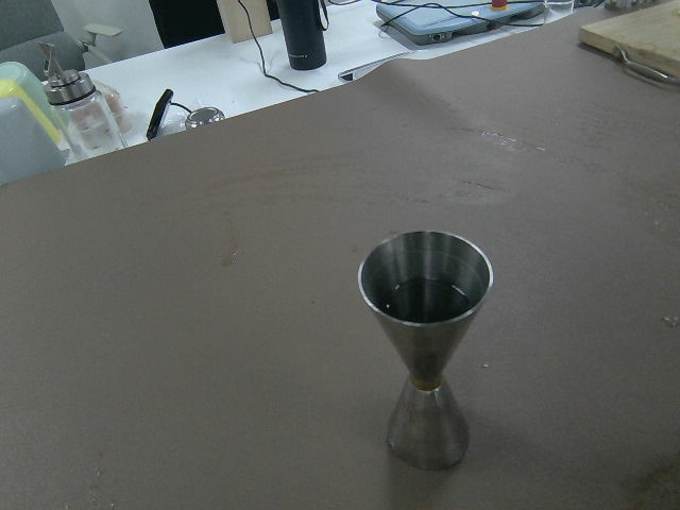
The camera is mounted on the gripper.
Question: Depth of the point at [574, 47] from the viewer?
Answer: About 0.580 metres.

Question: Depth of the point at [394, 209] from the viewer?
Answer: About 0.397 metres.

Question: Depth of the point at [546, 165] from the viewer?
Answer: About 0.414 metres.

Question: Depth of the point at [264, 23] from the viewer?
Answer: About 1.080 metres.

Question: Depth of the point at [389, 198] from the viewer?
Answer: About 0.410 metres.

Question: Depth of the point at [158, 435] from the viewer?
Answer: About 0.275 metres.

